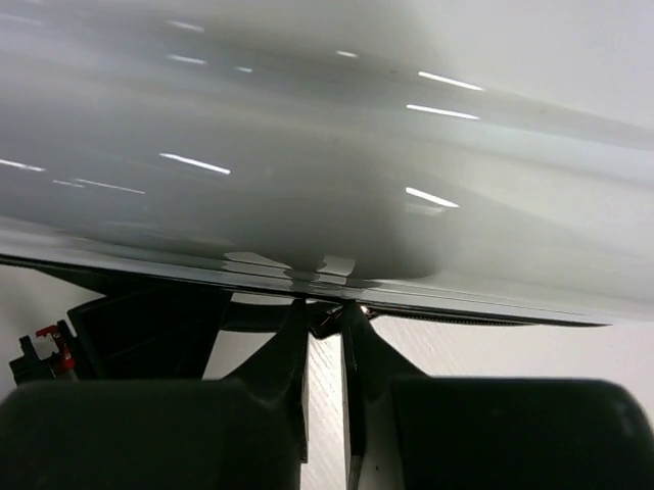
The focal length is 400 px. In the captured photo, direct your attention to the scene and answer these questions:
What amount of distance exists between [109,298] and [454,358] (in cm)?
23.3

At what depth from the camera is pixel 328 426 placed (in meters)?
0.284

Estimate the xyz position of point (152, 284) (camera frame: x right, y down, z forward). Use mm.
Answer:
(-88, 17, 194)

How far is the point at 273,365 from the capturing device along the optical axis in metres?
0.086

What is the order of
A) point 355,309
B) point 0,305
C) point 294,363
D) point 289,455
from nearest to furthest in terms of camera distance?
point 289,455
point 294,363
point 355,309
point 0,305

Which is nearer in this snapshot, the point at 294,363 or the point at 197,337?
the point at 294,363

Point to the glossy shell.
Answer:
[308,154]

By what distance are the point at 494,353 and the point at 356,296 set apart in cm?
20.8

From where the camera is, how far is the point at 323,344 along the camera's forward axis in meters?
0.286

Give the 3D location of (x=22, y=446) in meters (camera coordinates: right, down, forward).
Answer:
(-0.024, 0.015, 0.030)

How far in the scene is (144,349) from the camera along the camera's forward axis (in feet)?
0.590

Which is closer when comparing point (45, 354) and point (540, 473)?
point (540, 473)

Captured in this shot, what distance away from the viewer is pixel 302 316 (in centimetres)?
12.4

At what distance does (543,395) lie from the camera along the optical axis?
1.31 inches

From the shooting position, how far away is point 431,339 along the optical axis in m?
0.298

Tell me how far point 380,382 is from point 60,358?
14.8 cm

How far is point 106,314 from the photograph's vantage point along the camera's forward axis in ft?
0.582

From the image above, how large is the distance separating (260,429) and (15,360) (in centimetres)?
15.5
